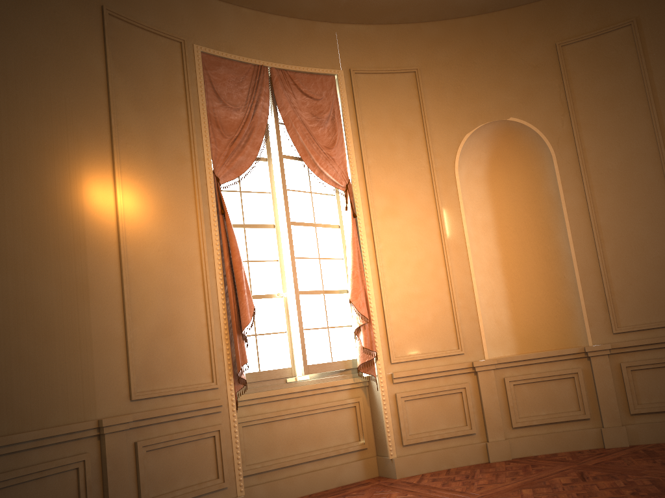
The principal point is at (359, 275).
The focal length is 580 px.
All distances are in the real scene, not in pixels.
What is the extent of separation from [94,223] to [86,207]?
113mm

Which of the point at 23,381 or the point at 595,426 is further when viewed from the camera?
the point at 595,426

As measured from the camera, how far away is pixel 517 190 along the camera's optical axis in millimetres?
5889

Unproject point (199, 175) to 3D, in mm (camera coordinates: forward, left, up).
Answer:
(4500, 1245, 784)

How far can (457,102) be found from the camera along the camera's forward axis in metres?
5.63

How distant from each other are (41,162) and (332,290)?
8.37 feet

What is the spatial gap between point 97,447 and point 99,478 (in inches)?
7.2

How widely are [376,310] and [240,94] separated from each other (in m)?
2.22

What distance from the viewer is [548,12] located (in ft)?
18.4

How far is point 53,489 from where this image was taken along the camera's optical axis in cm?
319

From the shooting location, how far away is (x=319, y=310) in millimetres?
5088

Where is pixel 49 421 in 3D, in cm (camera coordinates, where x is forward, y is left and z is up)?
(324, 174, -82)

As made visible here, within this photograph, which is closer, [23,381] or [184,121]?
[23,381]

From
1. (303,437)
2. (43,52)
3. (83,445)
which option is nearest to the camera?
(83,445)

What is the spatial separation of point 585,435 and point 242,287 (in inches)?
127

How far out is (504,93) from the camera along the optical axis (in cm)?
561

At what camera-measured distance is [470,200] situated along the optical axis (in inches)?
229

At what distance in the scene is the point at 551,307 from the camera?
5.63 metres

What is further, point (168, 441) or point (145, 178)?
point (145, 178)

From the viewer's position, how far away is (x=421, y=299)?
527 centimetres

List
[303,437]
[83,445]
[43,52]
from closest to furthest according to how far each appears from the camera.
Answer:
[83,445] < [43,52] < [303,437]

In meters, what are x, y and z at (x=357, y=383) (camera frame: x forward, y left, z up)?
(5.19, 0.01, -0.98)

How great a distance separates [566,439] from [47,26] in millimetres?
5108
